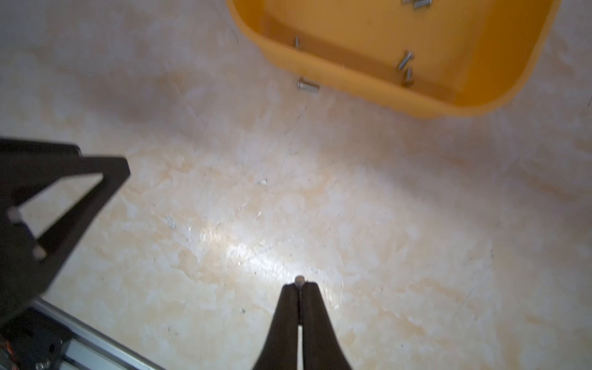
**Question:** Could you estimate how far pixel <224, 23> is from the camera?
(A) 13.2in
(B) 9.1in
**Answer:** B

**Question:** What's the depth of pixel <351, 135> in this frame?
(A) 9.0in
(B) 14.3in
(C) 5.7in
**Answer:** A

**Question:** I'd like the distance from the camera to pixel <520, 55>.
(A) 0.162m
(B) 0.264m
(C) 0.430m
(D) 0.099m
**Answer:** A

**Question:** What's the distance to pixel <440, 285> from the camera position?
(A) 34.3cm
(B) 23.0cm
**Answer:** B

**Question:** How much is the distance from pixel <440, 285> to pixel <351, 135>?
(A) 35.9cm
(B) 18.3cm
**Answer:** B

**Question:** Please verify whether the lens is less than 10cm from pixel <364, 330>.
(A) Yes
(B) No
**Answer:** B

